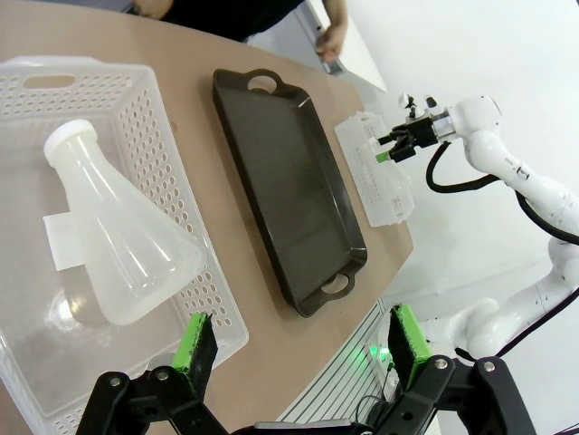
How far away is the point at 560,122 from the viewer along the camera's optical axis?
1.13 m

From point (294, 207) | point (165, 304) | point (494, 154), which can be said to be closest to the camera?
point (165, 304)

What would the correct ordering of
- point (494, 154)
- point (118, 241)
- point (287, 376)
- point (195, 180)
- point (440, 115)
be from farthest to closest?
point (440, 115) → point (494, 154) → point (287, 376) → point (195, 180) → point (118, 241)

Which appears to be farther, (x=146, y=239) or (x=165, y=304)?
(x=165, y=304)

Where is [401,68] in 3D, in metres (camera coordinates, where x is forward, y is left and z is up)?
(1.475, -0.570, 0.780)

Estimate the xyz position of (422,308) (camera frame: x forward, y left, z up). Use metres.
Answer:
(1.749, -0.769, -0.499)

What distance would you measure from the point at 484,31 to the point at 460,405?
1728mm

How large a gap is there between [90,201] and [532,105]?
1716 mm

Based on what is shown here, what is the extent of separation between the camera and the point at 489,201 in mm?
1428

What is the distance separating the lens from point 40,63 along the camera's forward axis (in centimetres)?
18.6

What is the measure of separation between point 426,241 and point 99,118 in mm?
1667

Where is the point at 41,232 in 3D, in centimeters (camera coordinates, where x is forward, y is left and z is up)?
(23.0, 21.8, -0.9)

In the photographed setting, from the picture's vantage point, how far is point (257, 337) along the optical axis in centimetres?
40.5

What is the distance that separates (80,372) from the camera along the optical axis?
224mm

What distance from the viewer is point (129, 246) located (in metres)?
0.23

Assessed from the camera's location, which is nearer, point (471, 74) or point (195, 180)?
point (195, 180)

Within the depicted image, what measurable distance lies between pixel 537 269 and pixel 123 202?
6.017 feet

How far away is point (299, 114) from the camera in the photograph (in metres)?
0.65

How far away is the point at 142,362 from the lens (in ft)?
0.91

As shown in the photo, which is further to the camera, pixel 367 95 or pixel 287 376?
pixel 367 95

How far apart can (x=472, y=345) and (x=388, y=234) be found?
404 mm

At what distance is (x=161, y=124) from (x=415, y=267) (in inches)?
66.73

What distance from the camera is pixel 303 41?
1853 millimetres
